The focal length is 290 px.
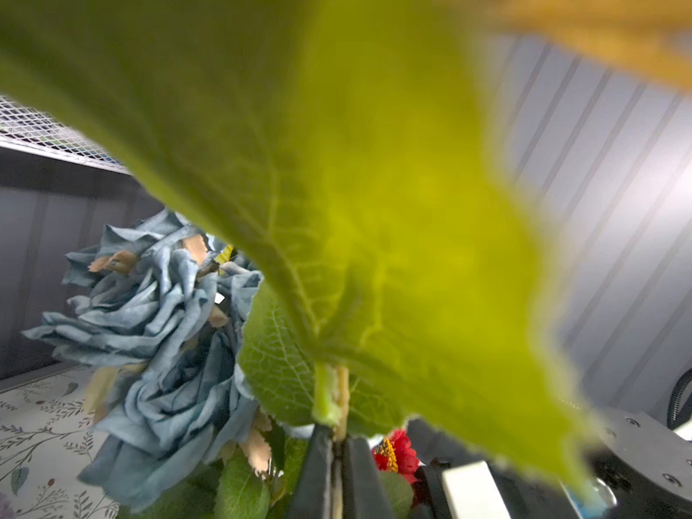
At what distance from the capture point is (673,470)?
16.7 centimetres

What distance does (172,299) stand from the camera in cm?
12.7

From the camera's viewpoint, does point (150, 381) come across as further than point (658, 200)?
No

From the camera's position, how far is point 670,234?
1.777 feet

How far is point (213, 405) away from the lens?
125 mm

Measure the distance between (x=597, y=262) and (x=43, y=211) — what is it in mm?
925

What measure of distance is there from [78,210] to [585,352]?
927 mm

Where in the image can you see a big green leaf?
[369,202]

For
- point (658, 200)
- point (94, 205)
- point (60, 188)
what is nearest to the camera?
point (60, 188)

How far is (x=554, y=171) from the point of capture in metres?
0.586

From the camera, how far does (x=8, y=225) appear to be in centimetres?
35.8

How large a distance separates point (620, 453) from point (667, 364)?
0.601 meters

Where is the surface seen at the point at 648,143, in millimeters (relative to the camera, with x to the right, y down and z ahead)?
(543, -194, 540)

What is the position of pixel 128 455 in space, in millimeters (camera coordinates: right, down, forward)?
(-89, 75, 115)

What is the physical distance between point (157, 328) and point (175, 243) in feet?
0.148

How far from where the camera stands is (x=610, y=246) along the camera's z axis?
1.871 ft

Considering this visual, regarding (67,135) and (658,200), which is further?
(658,200)

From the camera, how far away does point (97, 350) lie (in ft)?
0.420
